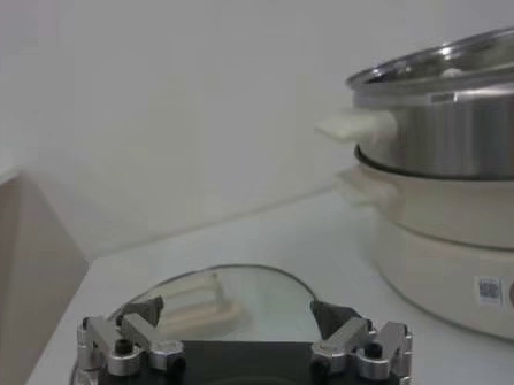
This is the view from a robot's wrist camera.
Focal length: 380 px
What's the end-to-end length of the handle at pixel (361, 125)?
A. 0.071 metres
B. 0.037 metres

A

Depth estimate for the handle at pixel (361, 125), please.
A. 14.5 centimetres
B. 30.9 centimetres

B

